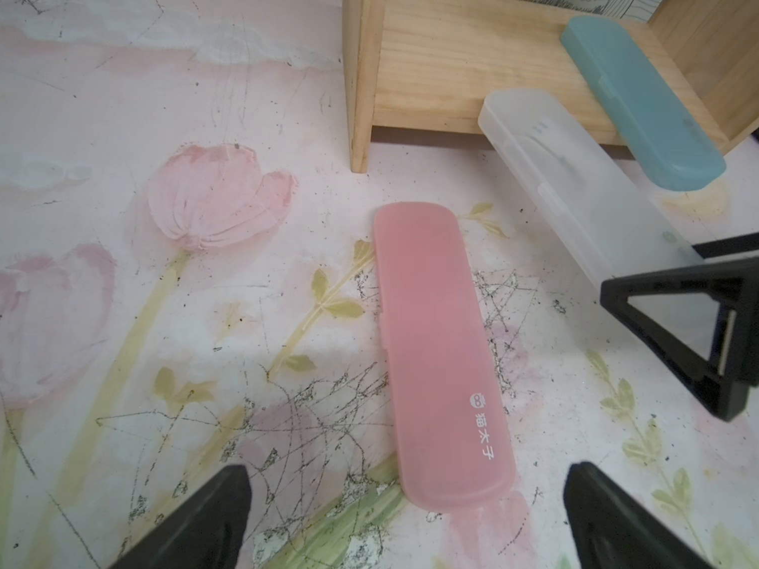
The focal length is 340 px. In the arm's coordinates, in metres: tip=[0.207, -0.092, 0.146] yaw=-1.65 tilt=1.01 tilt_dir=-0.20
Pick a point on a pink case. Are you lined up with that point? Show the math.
Pink case: at (433, 338)
Spot straight below the gripper: (369, 493)
Offset right in the image ≈ 0.040 m
Offset up in the image ≈ 0.090 m
Image right, in the arm's axes = (cos(yaw), sin(yaw)) = (cos(-1.65), sin(-1.65)) = (-0.079, -0.997)
Image up, in the arm's axes = (-sin(yaw), cos(yaw)) = (0.997, -0.079)
Move = offset right × image right + offset up × image up = 0.040 × (-0.079, -0.997) + 0.090 × (0.997, -0.079) = (0.087, -0.047) m
New position = tip + move = (0.207, -0.092) + (0.087, -0.047) = (0.294, -0.139) m
Length of the move = √(0.087² + (-0.047)²) = 0.099 m
Lined up (within 0.02 m)? 0.099 ≥ 0.02, so no
